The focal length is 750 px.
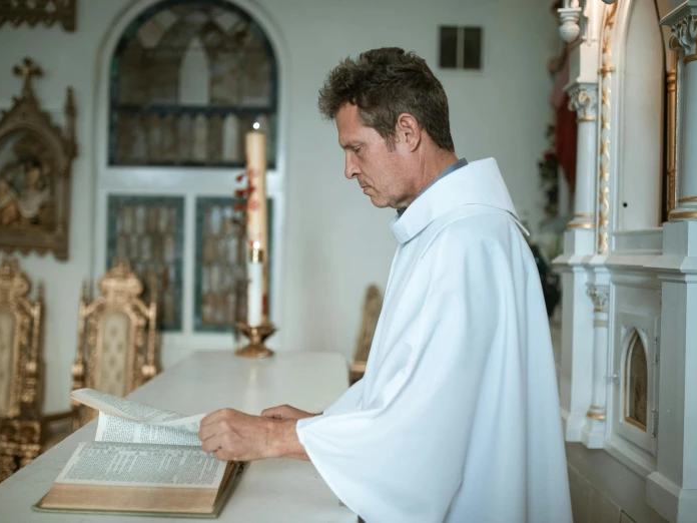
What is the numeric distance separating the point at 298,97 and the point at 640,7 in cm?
272

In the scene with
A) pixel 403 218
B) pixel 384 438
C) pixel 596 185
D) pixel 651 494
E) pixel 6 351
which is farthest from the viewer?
pixel 6 351

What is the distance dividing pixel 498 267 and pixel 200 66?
4.29 meters

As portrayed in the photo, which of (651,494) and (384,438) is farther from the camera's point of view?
(651,494)

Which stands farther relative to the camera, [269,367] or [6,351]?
[6,351]

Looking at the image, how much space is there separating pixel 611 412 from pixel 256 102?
11.1 feet

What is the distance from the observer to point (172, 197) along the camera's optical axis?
204 inches

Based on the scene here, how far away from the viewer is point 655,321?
2401mm

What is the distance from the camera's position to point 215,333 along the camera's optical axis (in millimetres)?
5202

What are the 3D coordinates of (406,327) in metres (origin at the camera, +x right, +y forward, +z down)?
(0.11, 1.40, 0.12)

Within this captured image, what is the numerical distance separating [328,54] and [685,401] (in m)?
3.66

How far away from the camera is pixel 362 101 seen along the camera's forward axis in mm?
1584

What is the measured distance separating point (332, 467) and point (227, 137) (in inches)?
165

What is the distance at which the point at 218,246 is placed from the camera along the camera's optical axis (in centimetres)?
523

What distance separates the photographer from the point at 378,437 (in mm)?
1300

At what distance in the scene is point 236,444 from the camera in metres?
1.38

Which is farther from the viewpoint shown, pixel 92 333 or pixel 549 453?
pixel 92 333

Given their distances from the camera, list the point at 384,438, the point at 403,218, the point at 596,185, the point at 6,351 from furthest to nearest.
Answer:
the point at 6,351, the point at 596,185, the point at 403,218, the point at 384,438

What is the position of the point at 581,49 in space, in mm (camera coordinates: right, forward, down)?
(903, 2904, -821)

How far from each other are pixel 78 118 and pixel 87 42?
0.52 meters

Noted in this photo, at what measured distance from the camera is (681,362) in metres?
2.08

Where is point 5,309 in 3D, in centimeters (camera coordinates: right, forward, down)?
(-225, 486, 31)

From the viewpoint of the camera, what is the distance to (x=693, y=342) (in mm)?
2053
